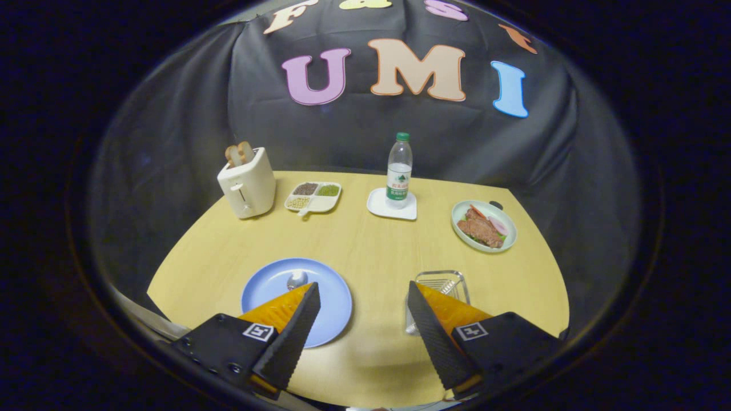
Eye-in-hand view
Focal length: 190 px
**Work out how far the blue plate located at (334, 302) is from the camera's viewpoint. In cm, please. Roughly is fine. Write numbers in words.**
twenty-nine centimetres

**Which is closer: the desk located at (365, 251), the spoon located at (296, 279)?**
the spoon

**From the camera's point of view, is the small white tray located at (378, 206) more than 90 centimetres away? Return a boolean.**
false

